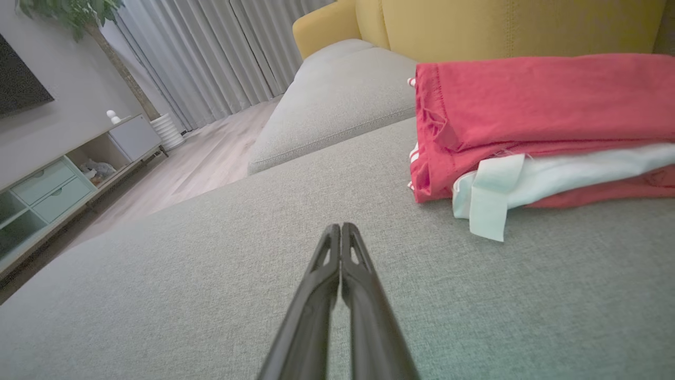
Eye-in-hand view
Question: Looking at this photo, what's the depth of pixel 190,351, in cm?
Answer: Approximately 18.6 centimetres.

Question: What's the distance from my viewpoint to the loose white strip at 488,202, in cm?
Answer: Estimated at 17.1 centimetres.

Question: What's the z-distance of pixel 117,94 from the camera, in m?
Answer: Roughly 2.723 metres.

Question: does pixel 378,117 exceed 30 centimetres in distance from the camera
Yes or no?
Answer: yes

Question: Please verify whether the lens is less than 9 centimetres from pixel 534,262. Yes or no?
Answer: no

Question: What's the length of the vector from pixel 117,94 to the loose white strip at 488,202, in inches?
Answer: Roughly 148.5 inches in a straight line.

